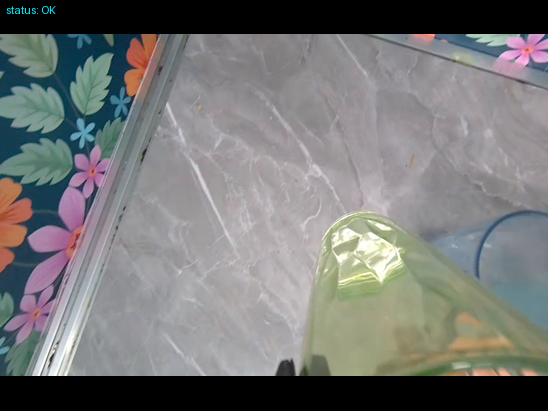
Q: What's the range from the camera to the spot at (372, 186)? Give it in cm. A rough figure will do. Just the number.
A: 34
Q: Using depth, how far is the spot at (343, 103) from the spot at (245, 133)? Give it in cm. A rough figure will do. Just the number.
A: 13
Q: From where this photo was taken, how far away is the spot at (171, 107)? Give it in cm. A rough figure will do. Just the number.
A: 38
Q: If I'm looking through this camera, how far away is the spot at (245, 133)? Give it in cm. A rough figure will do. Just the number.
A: 37
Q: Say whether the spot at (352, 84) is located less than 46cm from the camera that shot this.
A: Yes.
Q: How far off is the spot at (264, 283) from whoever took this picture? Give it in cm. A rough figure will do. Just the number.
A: 34
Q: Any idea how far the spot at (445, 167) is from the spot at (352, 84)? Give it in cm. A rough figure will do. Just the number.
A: 15
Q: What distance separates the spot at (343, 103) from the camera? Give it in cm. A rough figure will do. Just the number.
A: 36
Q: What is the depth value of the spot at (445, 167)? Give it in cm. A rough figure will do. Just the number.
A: 34
